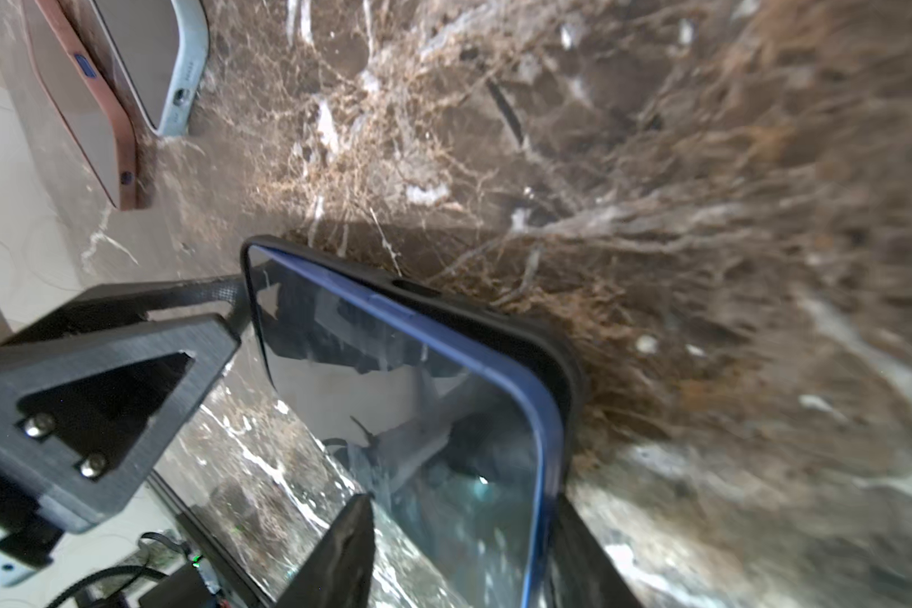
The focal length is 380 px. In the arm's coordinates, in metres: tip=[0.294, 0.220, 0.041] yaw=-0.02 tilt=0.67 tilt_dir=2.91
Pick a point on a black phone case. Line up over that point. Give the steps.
Black phone case: pixel (507, 321)
Going straight down, the gripper lands at: (461, 501)
Gap right in the image ≈ 0.001 m
Gap up in the image ≈ 0.041 m
Image right, in the arm's axes = (cos(yaw), sin(yaw)) = (cos(-0.02), sin(-0.02)) = (1.000, -0.020)
Image up, in the arm's axes = (-sin(yaw), cos(yaw)) = (0.020, 1.000)
Move = gap right · image right + gap up · image up = 0.001 · (1.000, -0.020) + 0.041 · (0.020, 1.000) = (0.002, 0.041) m
New position = tip + move = (0.294, 0.220) + (0.002, 0.041) = (0.296, 0.261) m
Distance to move = √(0.002² + 0.041²) = 0.041 m
Lined up before the move (within 0.02 m)? 0.041 ≥ 0.02, so no
